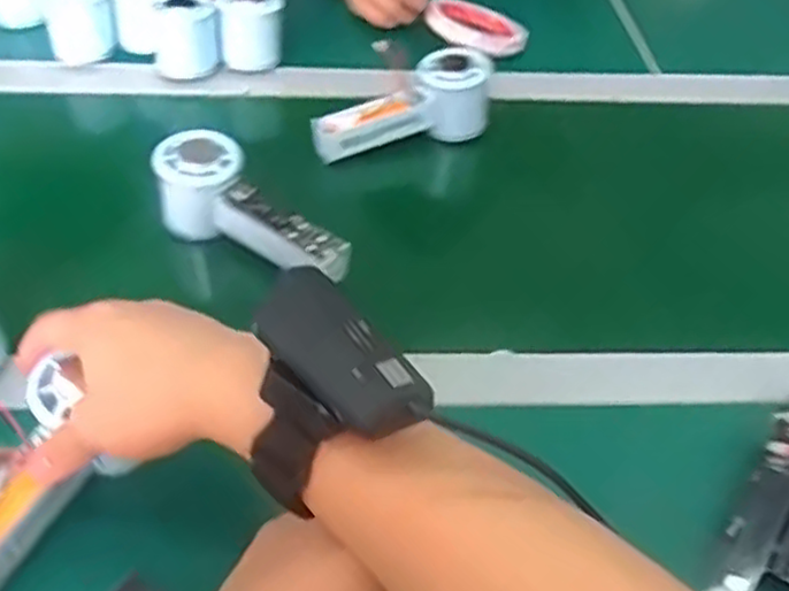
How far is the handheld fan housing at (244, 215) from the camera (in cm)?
55.7
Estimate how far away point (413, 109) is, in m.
0.640
